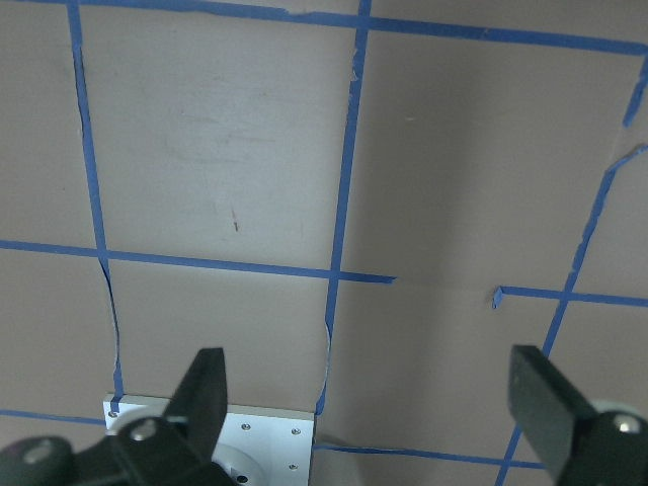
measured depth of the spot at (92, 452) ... 10.1 cm
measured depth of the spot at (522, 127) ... 41.4 cm
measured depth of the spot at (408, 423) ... 56.1 cm
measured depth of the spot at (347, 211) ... 45.3 cm
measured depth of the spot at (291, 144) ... 42.8 cm
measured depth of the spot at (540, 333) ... 50.0 cm
